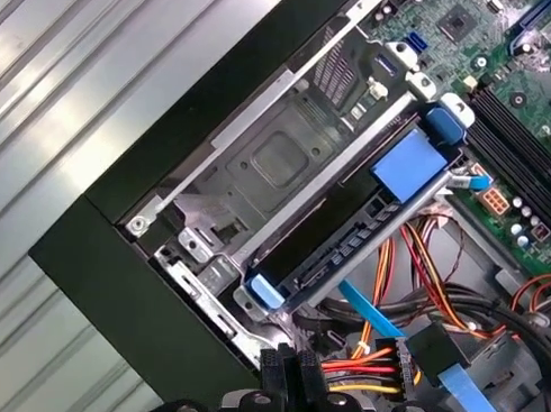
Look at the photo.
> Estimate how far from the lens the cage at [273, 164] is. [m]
0.347 m.
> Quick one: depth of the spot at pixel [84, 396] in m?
0.362 m.
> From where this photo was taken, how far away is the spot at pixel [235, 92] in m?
0.178 m.
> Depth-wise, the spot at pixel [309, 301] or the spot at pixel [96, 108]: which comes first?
The spot at pixel [309, 301].
